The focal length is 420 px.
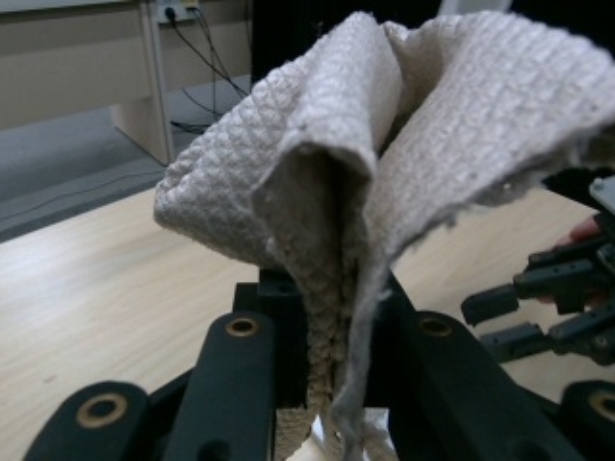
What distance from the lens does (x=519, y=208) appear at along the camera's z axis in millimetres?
552

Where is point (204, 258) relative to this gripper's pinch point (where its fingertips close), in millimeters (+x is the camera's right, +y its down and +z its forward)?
(-110, 22, 320)

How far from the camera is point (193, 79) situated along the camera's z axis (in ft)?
5.64

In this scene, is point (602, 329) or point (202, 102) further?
point (202, 102)

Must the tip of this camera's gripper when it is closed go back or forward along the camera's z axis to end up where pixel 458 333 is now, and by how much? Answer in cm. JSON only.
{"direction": "back", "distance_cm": 4.1}

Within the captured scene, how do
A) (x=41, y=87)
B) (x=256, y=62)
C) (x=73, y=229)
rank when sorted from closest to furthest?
(x=73, y=229) → (x=41, y=87) → (x=256, y=62)

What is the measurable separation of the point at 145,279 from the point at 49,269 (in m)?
0.10

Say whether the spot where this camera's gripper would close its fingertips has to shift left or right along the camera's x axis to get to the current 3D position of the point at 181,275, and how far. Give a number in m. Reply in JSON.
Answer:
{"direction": "left", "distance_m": 0.128}

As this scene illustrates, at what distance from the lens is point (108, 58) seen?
144.9 cm

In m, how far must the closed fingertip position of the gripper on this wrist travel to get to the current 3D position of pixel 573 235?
0.28

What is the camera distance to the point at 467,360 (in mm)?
65

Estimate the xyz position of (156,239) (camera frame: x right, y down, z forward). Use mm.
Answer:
(-168, 10, 453)

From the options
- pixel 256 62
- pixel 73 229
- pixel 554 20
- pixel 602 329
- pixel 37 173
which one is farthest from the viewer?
pixel 37 173

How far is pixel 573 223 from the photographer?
534mm

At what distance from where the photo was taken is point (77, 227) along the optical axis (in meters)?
0.46

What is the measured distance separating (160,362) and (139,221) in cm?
20.2

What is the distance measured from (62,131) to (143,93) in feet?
2.47

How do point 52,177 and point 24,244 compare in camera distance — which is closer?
point 24,244

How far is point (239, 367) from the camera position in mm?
60

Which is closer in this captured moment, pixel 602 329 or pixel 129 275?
pixel 602 329

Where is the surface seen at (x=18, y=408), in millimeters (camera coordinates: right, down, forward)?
(-212, 131, 289)

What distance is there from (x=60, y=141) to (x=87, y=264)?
6.288 feet

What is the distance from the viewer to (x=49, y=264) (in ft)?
1.34

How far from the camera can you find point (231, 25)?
168.6cm

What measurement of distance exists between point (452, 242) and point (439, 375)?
448mm

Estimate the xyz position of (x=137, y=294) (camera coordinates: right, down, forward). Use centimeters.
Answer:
(-16.2, 6.1, 38.6)

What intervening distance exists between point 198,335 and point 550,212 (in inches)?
18.19
